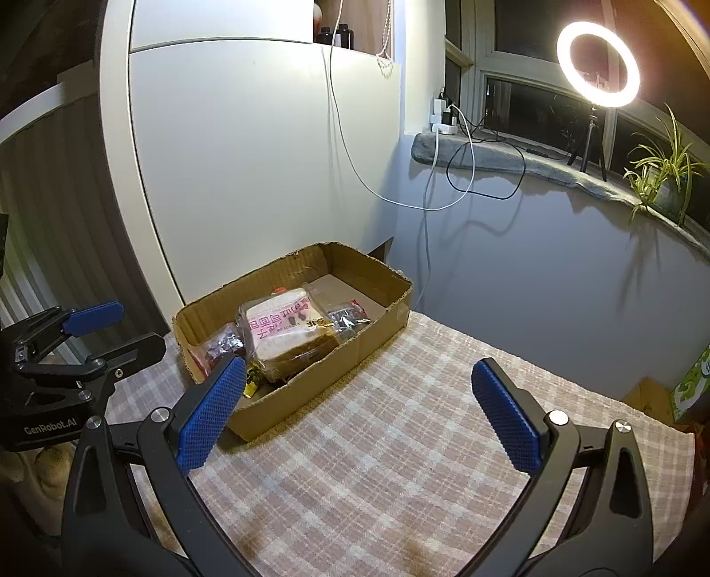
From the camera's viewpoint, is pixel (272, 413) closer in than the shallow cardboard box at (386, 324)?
Yes.

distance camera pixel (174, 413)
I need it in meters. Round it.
Around 0.06m.

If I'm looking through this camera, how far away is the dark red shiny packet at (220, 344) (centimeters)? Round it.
Around 27cm.

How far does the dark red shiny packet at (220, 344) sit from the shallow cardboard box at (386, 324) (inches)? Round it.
Around 7in.

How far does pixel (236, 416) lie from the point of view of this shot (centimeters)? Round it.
Around 19cm.

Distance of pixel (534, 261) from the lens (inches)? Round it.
Around 23in.

